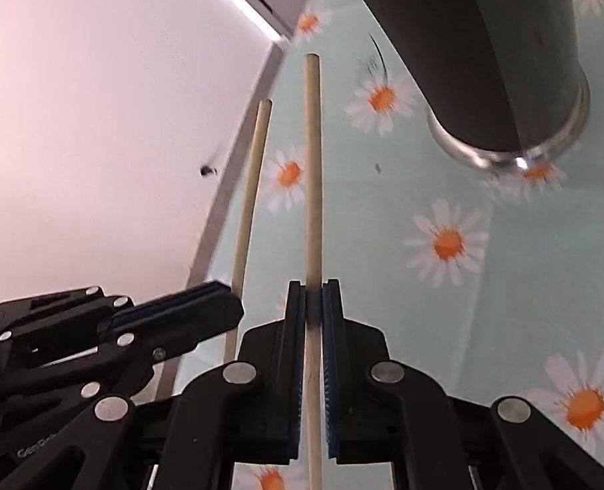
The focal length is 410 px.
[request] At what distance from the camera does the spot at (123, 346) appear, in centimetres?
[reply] 13.8 cm
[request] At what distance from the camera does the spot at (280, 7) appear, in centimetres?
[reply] 155.9 cm
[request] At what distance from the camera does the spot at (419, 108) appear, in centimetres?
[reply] 28.6 cm
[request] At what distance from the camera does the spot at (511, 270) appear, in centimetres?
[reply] 21.8 cm
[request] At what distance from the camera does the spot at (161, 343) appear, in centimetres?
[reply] 14.7 cm
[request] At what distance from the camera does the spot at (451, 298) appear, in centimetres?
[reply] 23.5 cm
